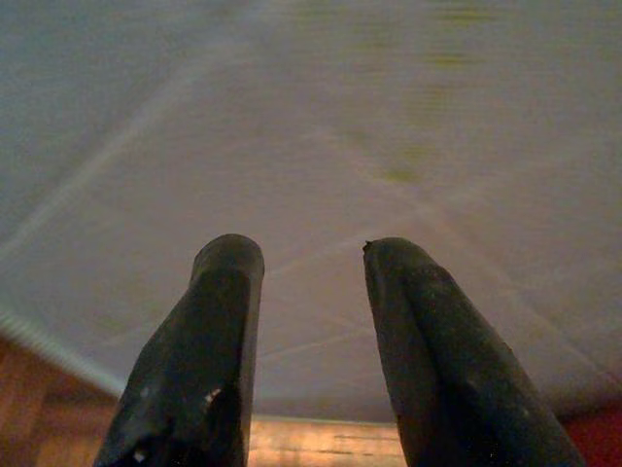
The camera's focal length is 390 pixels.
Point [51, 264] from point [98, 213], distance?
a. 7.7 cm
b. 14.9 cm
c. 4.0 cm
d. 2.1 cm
a. 7.7 cm
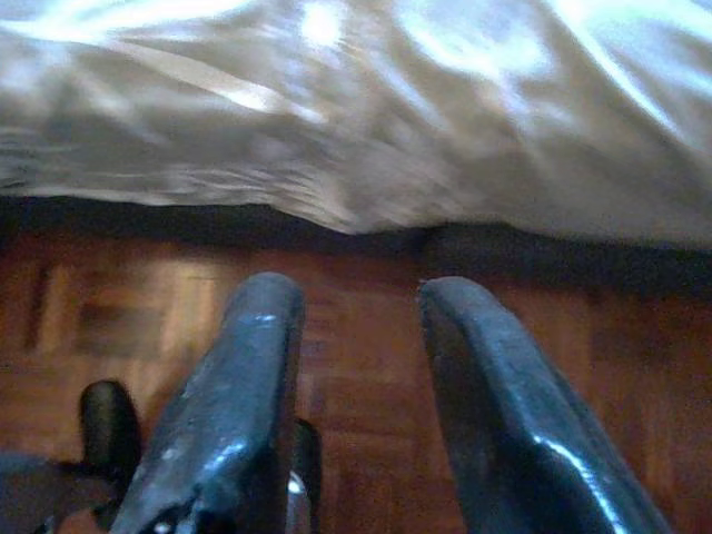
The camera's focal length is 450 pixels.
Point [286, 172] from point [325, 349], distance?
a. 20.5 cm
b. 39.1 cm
b. 39.1 cm
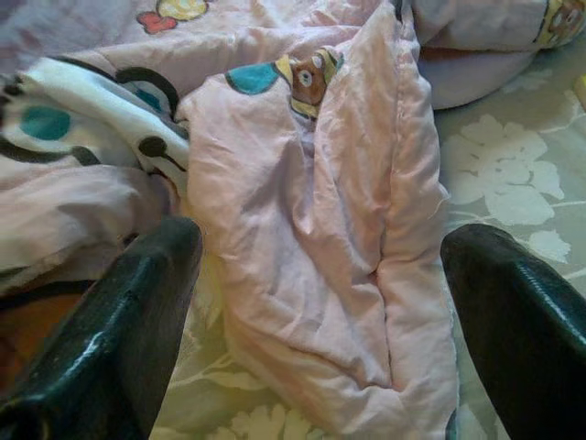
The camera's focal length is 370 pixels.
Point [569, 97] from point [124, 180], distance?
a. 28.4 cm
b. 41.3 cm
b. 41.3 cm
